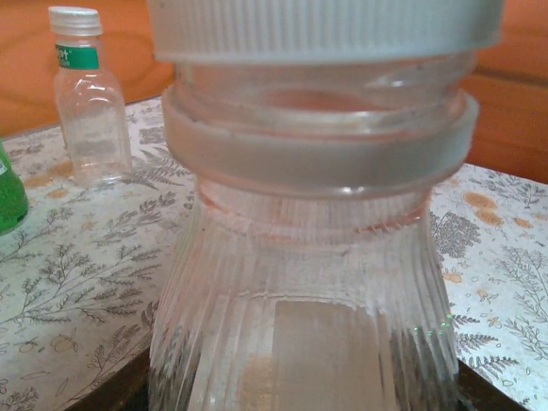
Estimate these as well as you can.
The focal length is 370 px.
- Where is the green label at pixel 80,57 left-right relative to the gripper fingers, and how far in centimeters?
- 18.9 centimetres left
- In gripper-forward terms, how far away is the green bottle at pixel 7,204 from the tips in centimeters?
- Around 19.9 centimetres
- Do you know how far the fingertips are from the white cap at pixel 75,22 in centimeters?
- Around 34.7 centimetres
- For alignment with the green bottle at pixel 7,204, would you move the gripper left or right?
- Left
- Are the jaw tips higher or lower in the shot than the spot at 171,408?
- Higher
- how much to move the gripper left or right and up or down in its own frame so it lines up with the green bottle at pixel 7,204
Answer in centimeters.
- 23.3 centimetres left / 4.9 centimetres down
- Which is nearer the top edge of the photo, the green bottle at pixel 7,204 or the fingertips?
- The green bottle at pixel 7,204
